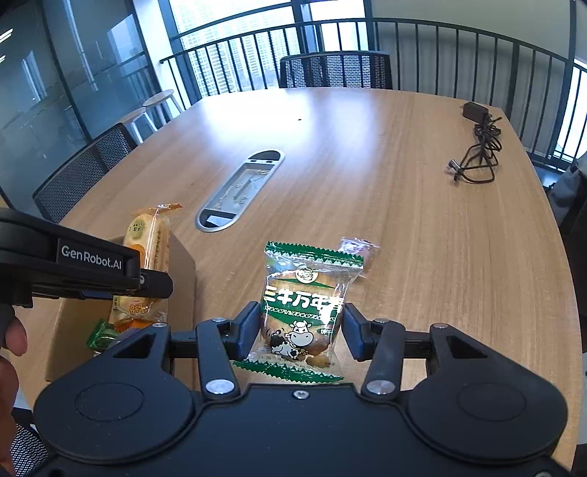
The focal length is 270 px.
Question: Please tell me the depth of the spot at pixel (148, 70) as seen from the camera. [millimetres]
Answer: 1855 millimetres

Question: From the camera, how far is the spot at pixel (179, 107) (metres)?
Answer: 1.920 metres

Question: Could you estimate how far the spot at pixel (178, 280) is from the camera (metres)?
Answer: 0.291 metres

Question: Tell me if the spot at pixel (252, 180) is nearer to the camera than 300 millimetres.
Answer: no

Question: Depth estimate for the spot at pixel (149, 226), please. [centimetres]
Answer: 18.3 centimetres

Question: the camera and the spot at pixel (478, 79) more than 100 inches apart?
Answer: no

